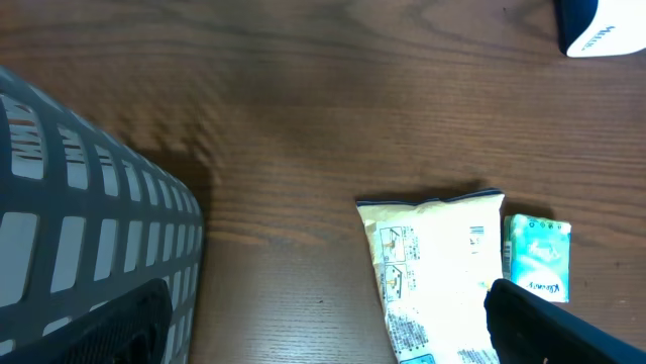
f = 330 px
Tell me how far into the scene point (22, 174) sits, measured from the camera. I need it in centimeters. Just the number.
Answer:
10.4
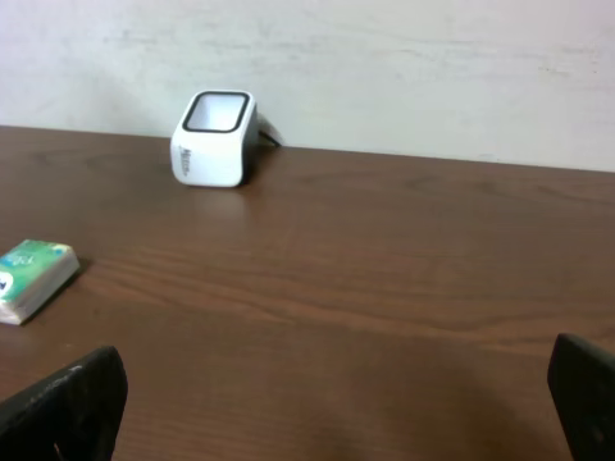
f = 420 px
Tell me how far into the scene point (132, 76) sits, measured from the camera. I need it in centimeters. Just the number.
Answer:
61.3
